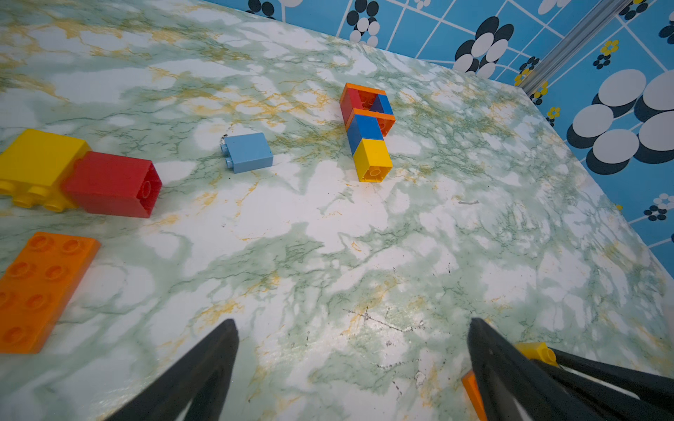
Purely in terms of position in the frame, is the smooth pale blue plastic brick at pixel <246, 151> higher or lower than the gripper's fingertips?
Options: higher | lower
higher
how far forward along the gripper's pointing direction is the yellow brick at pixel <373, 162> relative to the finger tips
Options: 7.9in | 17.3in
7.9in
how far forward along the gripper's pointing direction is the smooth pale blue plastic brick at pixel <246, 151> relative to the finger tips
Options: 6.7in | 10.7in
6.7in
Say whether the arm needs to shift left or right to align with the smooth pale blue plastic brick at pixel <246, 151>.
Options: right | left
left
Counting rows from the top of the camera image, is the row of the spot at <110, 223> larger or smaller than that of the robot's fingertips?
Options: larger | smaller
smaller
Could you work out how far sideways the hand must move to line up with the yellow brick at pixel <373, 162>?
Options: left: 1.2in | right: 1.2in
right: 1.2in
